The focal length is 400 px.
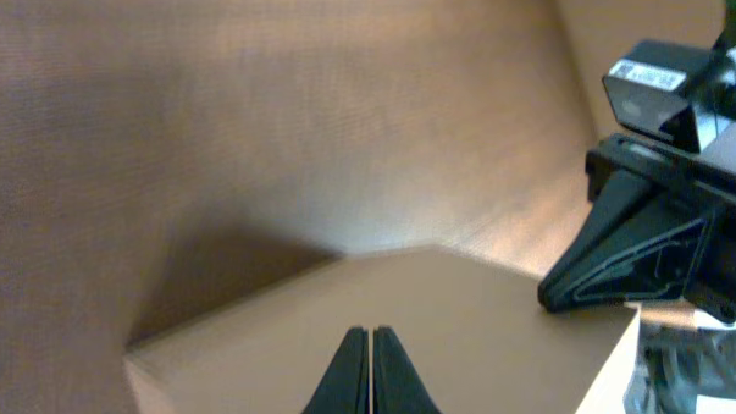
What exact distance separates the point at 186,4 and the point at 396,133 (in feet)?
0.74

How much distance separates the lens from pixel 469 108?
52.9cm

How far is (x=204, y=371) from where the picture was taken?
0.668ft

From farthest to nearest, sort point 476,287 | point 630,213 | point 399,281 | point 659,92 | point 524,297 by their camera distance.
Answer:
point 399,281 → point 476,287 → point 524,297 → point 630,213 → point 659,92

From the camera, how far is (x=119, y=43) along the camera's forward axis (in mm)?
270

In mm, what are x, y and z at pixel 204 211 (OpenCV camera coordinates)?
(-119, 4, 291)

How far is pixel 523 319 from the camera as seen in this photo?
20.3 centimetres

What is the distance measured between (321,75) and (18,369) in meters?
0.30

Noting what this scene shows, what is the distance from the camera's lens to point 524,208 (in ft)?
1.92

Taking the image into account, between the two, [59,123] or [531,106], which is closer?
[59,123]

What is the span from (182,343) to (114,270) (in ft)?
0.21

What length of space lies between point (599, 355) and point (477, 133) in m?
0.41

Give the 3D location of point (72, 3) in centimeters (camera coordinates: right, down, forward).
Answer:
(-19.1, -13.2, 25.6)

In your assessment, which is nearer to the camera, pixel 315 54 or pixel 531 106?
pixel 315 54

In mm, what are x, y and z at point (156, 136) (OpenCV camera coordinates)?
(-147, -49, 278)

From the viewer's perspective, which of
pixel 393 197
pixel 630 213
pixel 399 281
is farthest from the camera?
pixel 393 197

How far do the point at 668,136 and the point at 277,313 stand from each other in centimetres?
24.4

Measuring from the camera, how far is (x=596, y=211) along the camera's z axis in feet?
0.66

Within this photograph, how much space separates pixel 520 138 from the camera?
60.6 cm

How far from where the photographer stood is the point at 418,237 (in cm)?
43.0

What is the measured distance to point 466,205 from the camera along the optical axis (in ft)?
1.62

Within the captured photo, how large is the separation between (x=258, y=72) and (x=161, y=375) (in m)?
0.24

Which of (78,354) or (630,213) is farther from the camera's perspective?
(78,354)
